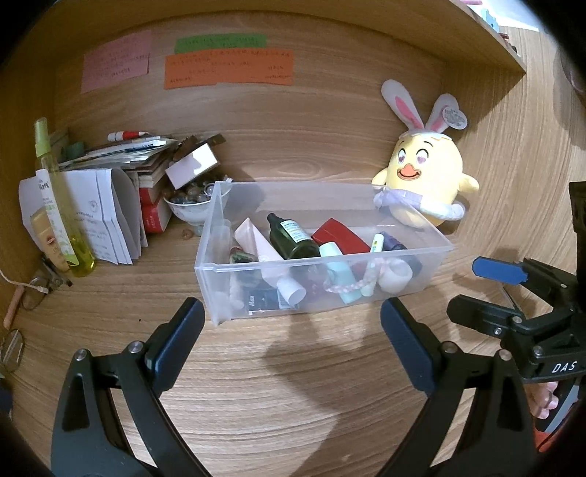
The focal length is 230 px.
| the tabletop near x=293, y=404 camera depth | 6 inches |
| spatial distance the tabletop near x=293, y=404 to the dark green bottle near x=293, y=239 | 6 inches |
| the spot at pixel x=113, y=251 depth | 9 inches |
| measured distance the red packet near x=344, y=237 to the spot at pixel x=341, y=393 | 8 inches |
| the red packet near x=344, y=237 camera range | 11 inches |
